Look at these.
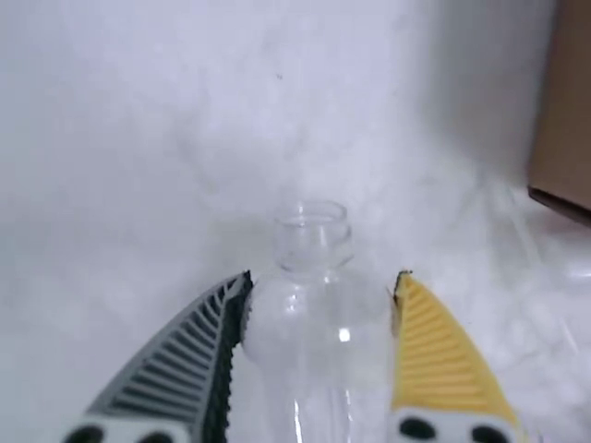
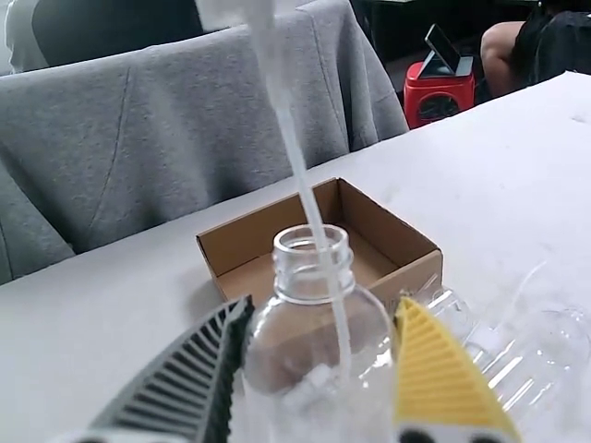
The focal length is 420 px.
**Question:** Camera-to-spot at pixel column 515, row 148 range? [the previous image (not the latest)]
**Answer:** ~12.3 cm

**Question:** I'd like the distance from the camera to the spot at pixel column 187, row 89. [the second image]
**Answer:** ~50.6 cm

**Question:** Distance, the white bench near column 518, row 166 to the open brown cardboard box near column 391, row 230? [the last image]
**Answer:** ~21.2 cm

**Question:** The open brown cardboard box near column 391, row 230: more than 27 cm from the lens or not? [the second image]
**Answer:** Yes

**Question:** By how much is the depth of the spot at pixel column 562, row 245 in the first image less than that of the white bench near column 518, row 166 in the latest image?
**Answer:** 36.5 cm

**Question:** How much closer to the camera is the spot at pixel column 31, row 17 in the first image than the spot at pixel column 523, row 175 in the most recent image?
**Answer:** 36.4 cm

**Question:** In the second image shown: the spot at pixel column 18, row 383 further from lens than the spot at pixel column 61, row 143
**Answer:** No

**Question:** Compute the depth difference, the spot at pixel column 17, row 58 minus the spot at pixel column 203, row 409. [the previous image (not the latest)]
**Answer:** ~3.7 cm

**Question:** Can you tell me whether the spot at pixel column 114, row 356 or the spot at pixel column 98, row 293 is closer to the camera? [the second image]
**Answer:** The spot at pixel column 114, row 356

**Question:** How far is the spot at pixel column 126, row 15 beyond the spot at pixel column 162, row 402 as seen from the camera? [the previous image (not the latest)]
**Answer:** ~3.3 cm

